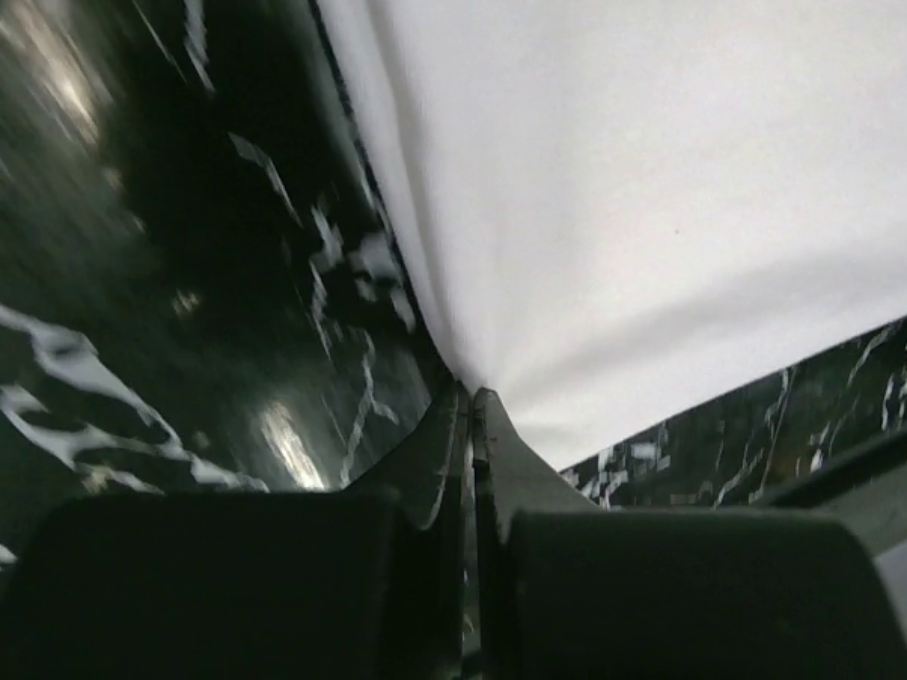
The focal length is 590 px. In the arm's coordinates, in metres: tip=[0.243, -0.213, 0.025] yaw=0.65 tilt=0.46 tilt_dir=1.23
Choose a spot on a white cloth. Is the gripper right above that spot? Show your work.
White cloth: pixel (666, 174)
Spot straight below the gripper: (457, 375)
Error right in the picture ≈ 0.056 m
Error up in the picture ≈ 0.049 m
Picture right, in the arm's axes = (cos(yaw), sin(yaw)) = (cos(0.65), sin(0.65)) = (0.796, 0.605)
Picture up, in the arm's axes = (-sin(yaw), cos(yaw)) = (-0.605, 0.796)
Move = error right · picture right + error up · picture up = 0.056 · (0.796, 0.605) + 0.049 · (-0.605, 0.796) = (0.015, 0.073) m
Goal = tip + move = (0.243, -0.213) + (0.015, 0.073) = (0.258, -0.140) m
Length of the move = √(0.015² + 0.073²) = 0.075 m
Lined up (within 0.02 m)? 0.075 ≥ 0.02, so no
